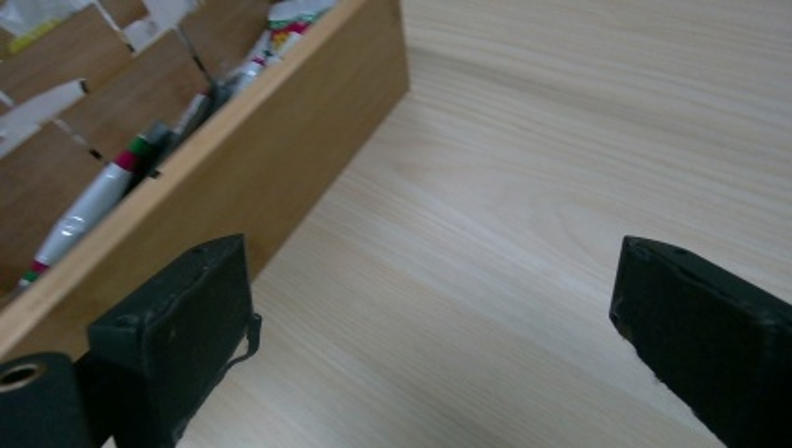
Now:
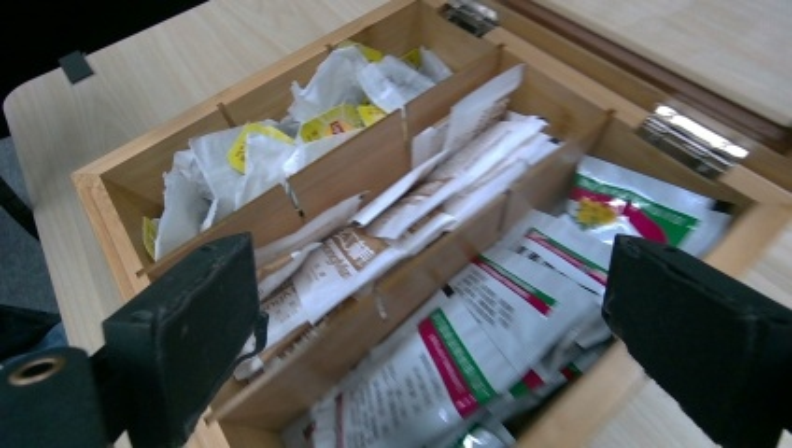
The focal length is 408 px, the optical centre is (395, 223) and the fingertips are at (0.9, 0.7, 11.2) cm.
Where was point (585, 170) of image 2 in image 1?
[273, 17]
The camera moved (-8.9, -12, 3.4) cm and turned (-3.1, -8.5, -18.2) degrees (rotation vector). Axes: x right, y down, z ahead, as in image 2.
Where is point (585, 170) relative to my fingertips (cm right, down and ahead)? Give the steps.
Same point in image 1: (273, 17)
Lens distortion: small
With the camera's turn undone = (273, 17) rotated by (3.1, 8.5, 18.2) degrees = (407, -25)
Disparity in y = -25 − 170 = -195 px
Pixels from centre = -25 − 223 = -248 px
Depth = (focal length × move down − pixels from centre × move ahead) / disparity = (408 × (-12) − (-248) × 3.4) / (-195) = (-4896 − (-843.2)) / (-195) = -4052.8 / (-195) = 20.8 cm
Right of the camera = (x − centre x) × depth / focal length = (585 − 395) × 20.8 / 408 = 9.7 cm
Down from the camera = (y − centre y) × depth / focal length = (170 − 223) × 20.8 / 408 = -2.7 cm
Offset = (right, down, depth) − fingertips = (9.7, -2.7, 20.8) − (0.9, 0.7, 11.2) = (8.8, -3.4, 9.6) cm
Between the fingers? no
